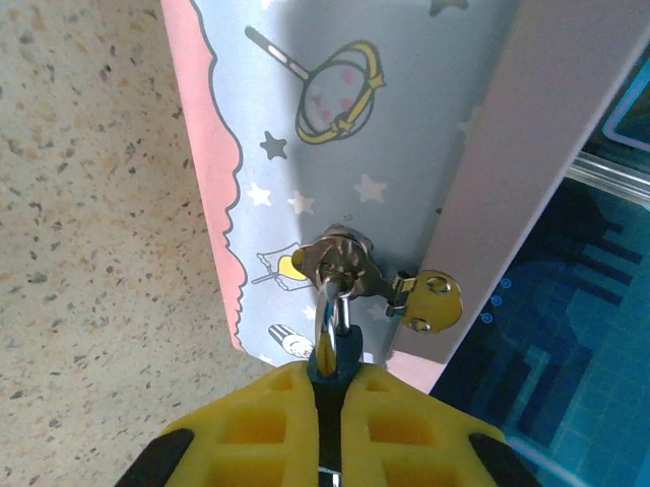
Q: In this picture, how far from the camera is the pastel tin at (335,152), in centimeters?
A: Depth: 7.6 cm.
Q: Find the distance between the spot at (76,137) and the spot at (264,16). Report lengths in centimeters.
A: About 5.8 cm apart.
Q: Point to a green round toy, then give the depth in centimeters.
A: I'd need a view that shows the green round toy, and this one doesn't.
